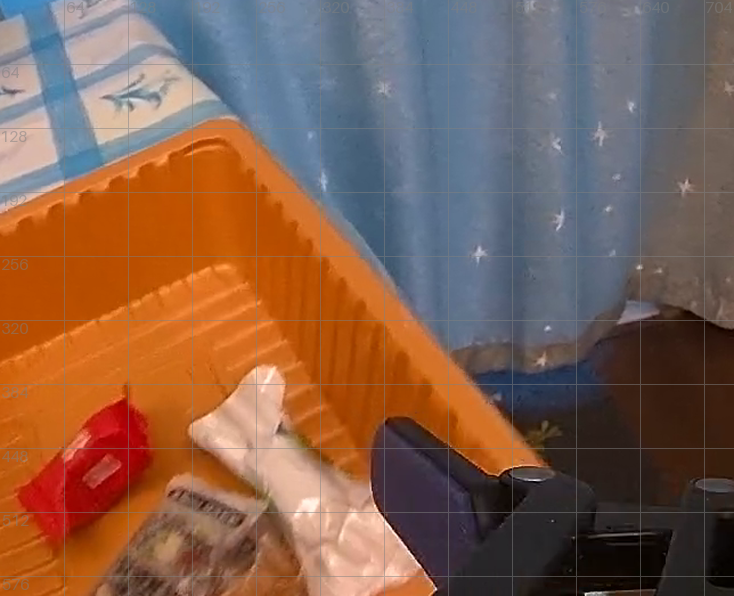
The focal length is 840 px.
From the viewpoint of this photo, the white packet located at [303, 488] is 12.3 inches away.
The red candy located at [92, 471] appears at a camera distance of 12.9 inches.
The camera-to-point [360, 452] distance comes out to 13.7 inches.
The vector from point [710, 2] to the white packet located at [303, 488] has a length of 36.0 inches.
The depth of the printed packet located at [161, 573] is 11.6 inches.
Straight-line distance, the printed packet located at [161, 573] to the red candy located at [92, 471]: 2.3 inches.
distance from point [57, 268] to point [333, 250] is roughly 6.1 inches
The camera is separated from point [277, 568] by 11.9 inches.
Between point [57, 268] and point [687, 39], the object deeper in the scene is point [687, 39].
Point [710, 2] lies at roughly 38.3 inches from the camera.
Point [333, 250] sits 13.5 inches from the camera.
